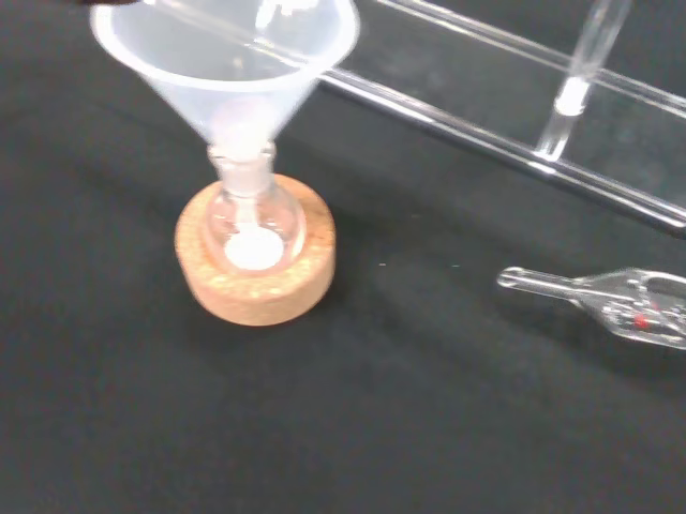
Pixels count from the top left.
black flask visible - No.
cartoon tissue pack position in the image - Can't see any cartoon tissue pack.
the round-bottom flask camera range - 0.31 metres.
